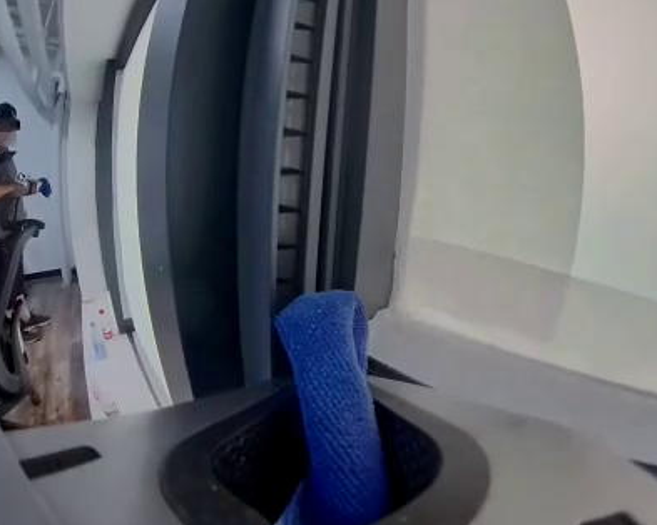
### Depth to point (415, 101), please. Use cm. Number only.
12

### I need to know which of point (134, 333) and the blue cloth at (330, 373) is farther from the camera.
point (134, 333)

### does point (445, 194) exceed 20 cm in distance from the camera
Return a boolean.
false

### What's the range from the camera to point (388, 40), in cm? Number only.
9

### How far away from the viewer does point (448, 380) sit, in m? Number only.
0.10

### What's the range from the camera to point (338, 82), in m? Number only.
0.09

